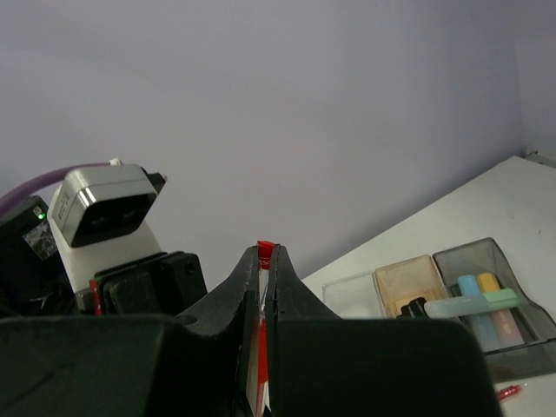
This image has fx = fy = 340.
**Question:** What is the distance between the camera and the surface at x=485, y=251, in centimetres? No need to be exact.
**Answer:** 46

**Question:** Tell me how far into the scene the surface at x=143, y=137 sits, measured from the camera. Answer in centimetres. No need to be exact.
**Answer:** 51

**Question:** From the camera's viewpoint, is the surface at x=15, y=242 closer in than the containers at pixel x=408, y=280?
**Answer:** yes

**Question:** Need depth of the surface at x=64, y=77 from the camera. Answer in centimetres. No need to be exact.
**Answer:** 45

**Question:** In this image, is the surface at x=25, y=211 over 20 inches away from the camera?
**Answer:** no

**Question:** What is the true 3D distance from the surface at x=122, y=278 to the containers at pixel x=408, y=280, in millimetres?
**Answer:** 417

